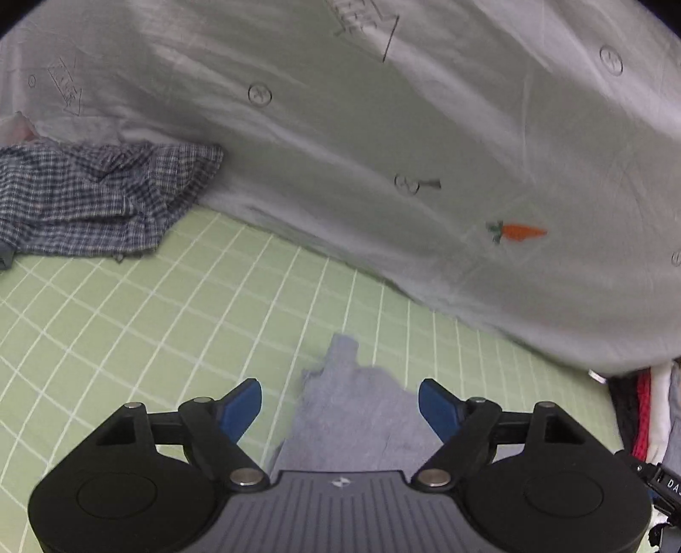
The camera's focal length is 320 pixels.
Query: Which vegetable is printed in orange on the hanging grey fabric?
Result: Carrot
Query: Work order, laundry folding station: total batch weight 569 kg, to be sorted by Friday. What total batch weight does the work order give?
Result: The work order gives a total batch weight of 569 kg.
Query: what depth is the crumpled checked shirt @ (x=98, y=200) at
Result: roughly 26.5cm
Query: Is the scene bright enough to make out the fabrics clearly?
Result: Yes, the light is good enough to see the fabrics and their patterns.
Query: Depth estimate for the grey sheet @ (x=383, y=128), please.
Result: roughly 27.3cm
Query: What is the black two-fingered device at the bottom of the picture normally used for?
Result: Gripping and picking things up
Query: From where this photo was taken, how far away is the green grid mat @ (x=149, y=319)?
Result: roughly 25.4cm
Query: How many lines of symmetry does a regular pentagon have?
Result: A regular pentagon has five lines of symmetry.
